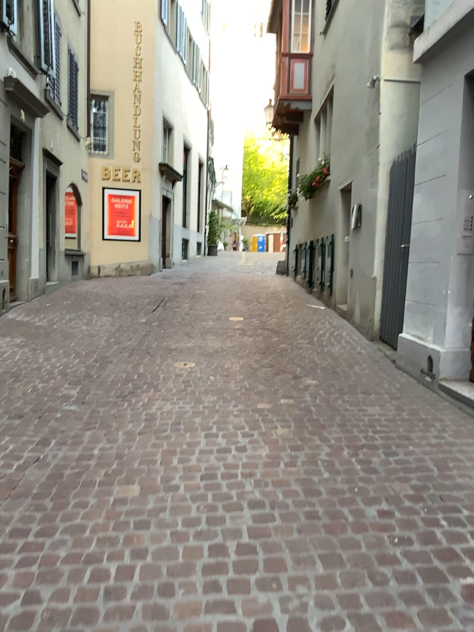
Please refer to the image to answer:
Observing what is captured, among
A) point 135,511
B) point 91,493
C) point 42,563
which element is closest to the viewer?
point 42,563

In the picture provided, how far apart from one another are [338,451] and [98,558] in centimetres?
149

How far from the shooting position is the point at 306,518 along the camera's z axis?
2318 mm

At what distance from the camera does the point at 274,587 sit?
1.88 m

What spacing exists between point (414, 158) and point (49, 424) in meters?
3.77

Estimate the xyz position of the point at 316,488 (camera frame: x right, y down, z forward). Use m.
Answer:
(0.40, 0.89, 2.59)

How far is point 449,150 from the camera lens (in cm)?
421

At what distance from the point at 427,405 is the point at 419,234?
159 centimetres

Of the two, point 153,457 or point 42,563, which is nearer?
point 42,563

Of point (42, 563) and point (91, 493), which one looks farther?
point (91, 493)

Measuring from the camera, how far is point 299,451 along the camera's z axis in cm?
303

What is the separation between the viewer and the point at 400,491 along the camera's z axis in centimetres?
256

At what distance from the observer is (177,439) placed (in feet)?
10.6

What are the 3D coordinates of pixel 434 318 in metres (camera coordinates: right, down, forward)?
(1.64, 0.08, 4.33)

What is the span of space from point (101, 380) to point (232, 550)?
2628mm

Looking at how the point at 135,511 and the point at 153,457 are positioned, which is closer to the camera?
the point at 135,511

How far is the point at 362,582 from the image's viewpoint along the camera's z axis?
1899 mm

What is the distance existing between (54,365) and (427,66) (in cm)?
421

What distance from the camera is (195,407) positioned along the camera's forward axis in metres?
3.82

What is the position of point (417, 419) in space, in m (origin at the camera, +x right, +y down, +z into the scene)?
(1.23, 0.75, 3.54)

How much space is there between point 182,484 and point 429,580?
1233mm

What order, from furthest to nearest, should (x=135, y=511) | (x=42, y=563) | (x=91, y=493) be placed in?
(x=91, y=493), (x=135, y=511), (x=42, y=563)

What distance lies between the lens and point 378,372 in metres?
4.76
